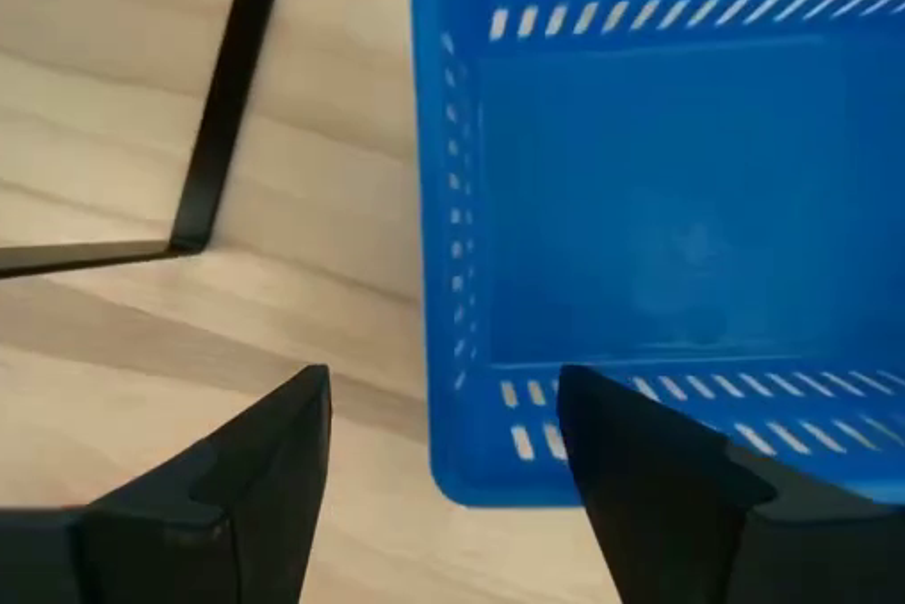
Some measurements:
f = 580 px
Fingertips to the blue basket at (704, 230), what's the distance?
10 cm away.
